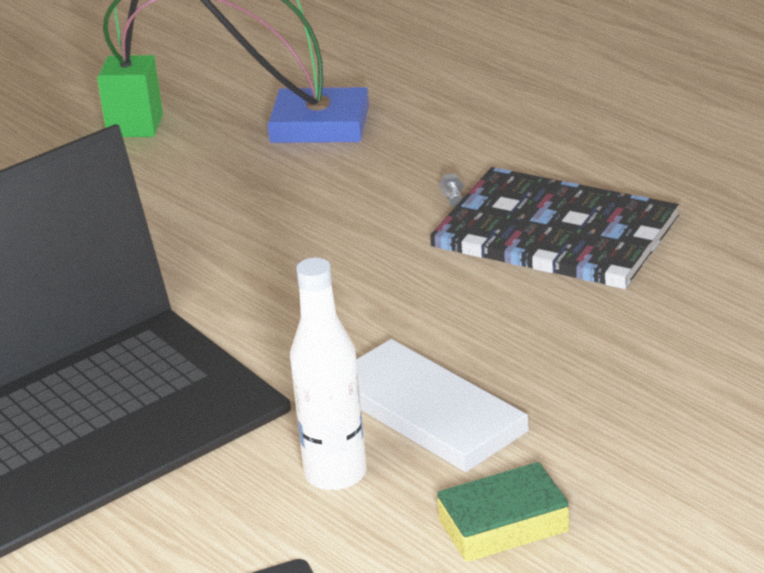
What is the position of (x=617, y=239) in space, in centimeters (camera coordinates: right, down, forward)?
(25.6, -5.1, 225.3)

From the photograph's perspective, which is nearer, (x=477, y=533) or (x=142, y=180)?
(x=477, y=533)

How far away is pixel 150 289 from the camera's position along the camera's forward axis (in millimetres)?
2191

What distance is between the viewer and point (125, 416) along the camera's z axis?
2053mm

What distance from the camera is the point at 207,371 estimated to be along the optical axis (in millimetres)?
2108

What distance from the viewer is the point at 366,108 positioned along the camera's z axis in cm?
255.6

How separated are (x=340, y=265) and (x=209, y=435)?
13.16 inches

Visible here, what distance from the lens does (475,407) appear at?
2.008 m

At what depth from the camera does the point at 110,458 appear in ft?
6.555

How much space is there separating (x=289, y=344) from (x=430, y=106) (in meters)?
0.523

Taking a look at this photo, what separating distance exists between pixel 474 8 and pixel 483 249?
62.2cm

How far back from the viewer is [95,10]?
2.871 meters

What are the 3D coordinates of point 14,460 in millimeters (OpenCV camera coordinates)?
(-356, 169, 2004)

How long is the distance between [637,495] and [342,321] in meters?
0.420

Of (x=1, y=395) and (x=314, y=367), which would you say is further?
(x=1, y=395)

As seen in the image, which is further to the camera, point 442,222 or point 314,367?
point 442,222

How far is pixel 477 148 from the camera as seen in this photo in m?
2.473

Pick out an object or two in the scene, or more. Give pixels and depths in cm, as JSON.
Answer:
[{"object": "book", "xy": [556, 227], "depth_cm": 228.3}, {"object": "bottle", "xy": [326, 386], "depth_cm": 188.7}]
